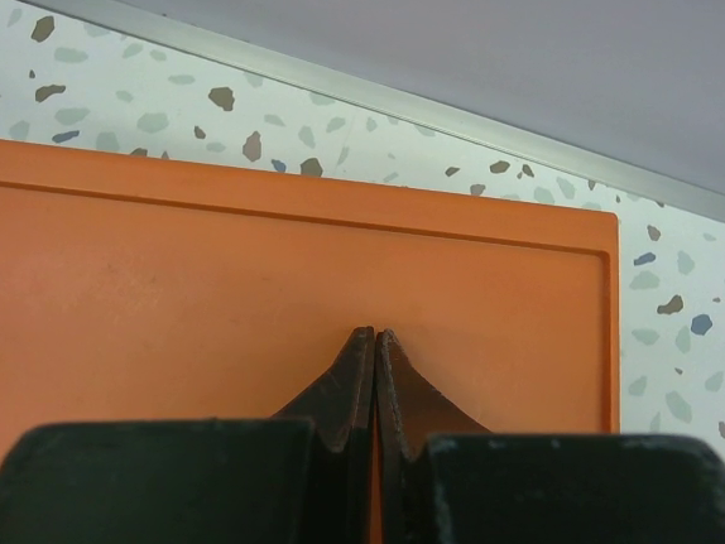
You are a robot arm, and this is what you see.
[request] Say the depth of the spot at pixel column 469, row 369. Tell me briefly.
[reply] Approximately 15.1 centimetres.
[request] Is the spot at pixel column 37, row 119 nearer than 15 centimetres to the camera or not?
[reply] No
[request] From the camera's point of view, is the spot at pixel column 185, row 317 more than 30 centimetres away?
[reply] No
[request] How far off is the spot at pixel column 696, row 0 from whoever took this picture? Tell me briefly.
[reply] It's 22.4 centimetres away.
[request] What's the range from the camera to the spot at pixel column 690, row 335? Tell me briefly.
[reply] Looks like 30.6 centimetres.
[request] What's the distance to the spot at pixel column 249, row 147 from the camera position? Tell me briefly.
[reply] The depth is 32.2 centimetres.
